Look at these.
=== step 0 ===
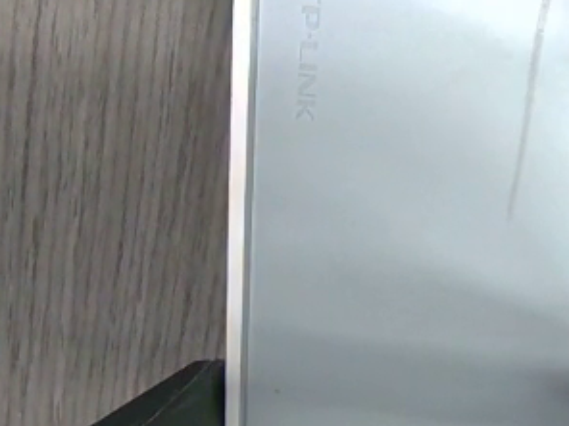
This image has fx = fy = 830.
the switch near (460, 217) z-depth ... 13 cm
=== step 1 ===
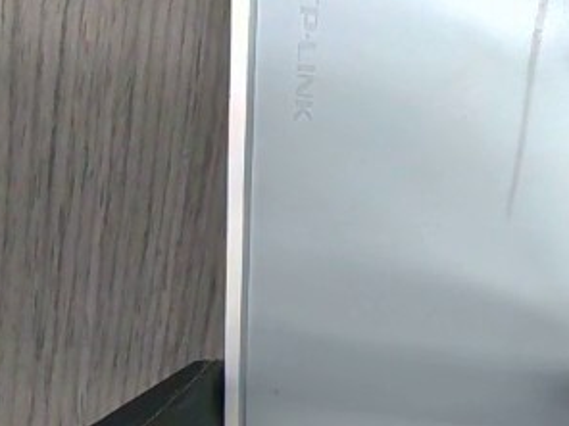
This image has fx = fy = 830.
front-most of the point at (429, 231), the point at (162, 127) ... The point at (429, 231)
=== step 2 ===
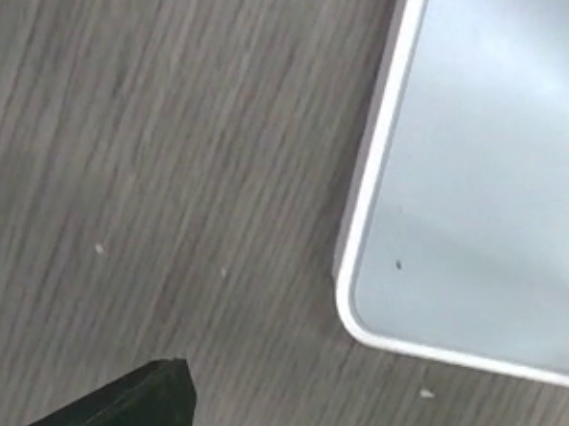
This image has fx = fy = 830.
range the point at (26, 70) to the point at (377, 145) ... 7 cm
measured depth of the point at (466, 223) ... 16 cm
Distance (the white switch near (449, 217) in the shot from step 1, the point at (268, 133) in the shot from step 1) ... 3 cm
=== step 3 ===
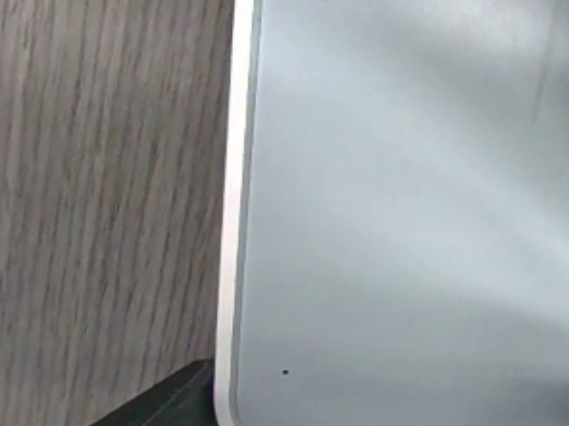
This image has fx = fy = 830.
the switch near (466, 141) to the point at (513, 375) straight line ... 4 cm
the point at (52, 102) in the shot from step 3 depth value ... 14 cm
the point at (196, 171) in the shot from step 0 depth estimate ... 15 cm
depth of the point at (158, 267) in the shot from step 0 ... 16 cm
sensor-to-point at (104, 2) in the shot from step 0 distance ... 14 cm
